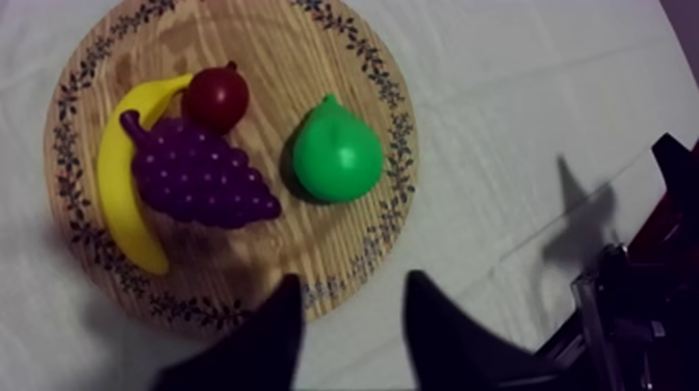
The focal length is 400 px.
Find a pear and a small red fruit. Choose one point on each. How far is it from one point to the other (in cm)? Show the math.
Pear: at (334, 154), depth ≈ 28.5 cm
Small red fruit: at (215, 97), depth ≈ 27.5 cm
Offset across the image ≈ 9.6 cm
Depth offset = 28.5 − 27.5 = 1.0 cm
Distance = √(offset across the image² + depth offset²) = √(9.6² + 1.0²) = 9.7 cm
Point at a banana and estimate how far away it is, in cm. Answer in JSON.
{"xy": [120, 187], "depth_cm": 25.3}
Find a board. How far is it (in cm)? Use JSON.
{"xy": [261, 63], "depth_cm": 33.7}
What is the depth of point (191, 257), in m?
0.301
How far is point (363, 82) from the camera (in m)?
0.360
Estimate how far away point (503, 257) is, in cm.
40.3
